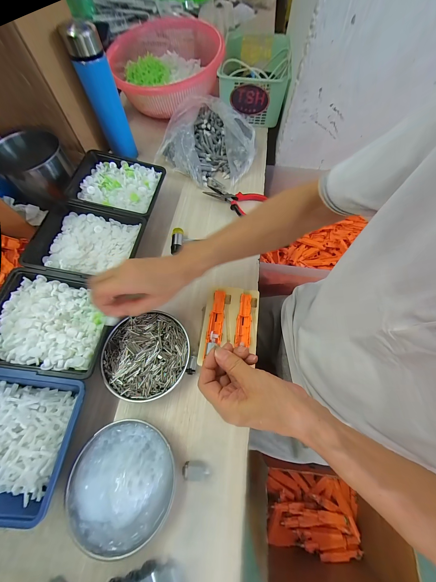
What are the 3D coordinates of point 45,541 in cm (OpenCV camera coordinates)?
(-21.3, 30.8, 26.2)

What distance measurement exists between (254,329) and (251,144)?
44.5cm

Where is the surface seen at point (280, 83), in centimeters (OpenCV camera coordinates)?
(15.8, -52.1, 53.7)

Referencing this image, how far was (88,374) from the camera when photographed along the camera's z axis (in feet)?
0.960

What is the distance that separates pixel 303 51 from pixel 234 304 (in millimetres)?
525

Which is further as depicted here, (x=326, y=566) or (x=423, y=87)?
(x=326, y=566)

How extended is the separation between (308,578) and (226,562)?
487 millimetres

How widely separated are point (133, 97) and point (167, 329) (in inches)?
25.69

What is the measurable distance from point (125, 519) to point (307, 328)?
36.8 centimetres

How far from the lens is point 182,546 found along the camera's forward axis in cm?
25.6

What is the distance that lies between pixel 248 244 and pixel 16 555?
19.17 inches

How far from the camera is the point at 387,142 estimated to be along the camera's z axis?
22.1 cm

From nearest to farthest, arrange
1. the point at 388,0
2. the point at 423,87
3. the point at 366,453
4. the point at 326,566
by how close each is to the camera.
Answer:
the point at 366,453, the point at 388,0, the point at 423,87, the point at 326,566

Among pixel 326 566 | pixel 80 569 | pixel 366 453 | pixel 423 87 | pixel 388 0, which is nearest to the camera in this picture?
pixel 366 453

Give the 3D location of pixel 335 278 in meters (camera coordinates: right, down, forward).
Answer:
(0.164, -0.018, 0.298)

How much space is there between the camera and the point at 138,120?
2.108 feet

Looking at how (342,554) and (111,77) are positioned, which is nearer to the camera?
(111,77)

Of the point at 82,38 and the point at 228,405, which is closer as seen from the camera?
the point at 228,405

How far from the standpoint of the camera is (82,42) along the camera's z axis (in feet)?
1.223

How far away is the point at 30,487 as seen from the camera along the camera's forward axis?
24.6 centimetres

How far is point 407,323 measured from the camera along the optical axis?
21.6 cm

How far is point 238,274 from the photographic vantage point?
425 mm

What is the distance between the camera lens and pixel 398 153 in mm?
211
